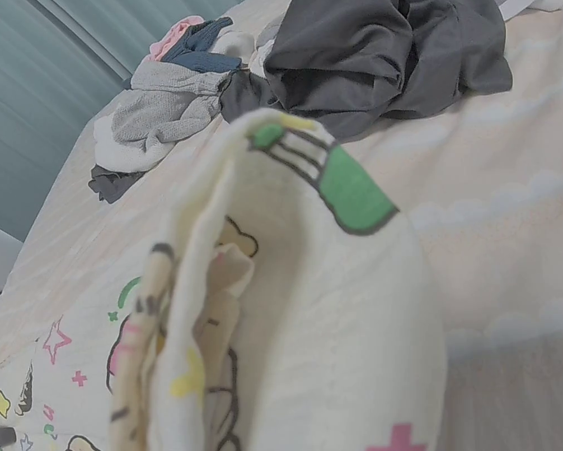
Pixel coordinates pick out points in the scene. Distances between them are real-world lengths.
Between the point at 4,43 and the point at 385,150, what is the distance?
68.76 inches

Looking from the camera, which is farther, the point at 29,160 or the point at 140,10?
the point at 29,160

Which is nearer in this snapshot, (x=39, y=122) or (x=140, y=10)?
(x=140, y=10)

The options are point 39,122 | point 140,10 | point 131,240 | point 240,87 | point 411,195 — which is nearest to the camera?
point 411,195

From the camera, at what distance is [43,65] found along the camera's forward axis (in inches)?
41.70

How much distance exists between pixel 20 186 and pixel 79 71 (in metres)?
0.955

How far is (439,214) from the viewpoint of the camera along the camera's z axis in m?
0.181

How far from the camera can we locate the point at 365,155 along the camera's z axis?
238 millimetres

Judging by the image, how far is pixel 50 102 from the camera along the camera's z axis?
1200 millimetres

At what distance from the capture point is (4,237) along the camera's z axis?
5.181 feet

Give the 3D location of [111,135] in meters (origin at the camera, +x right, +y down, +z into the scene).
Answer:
(-0.262, -0.155, 0.408)

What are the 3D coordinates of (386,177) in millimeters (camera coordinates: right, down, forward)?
(77, -35, 216)

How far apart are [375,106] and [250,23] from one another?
1.991 feet

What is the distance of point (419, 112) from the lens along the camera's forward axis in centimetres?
22.6

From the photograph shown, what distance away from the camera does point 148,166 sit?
41.9cm

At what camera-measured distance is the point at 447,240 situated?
17.0cm

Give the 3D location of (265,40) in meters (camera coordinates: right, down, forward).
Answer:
(-0.010, -0.283, 0.421)

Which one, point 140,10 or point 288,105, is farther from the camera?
point 140,10

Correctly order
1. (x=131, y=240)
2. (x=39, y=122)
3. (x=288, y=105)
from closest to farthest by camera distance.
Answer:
(x=288, y=105) < (x=131, y=240) < (x=39, y=122)

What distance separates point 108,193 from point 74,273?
15.5 cm

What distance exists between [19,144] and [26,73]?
18.73 inches

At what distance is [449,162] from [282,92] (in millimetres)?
142

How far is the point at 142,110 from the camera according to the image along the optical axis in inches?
16.35
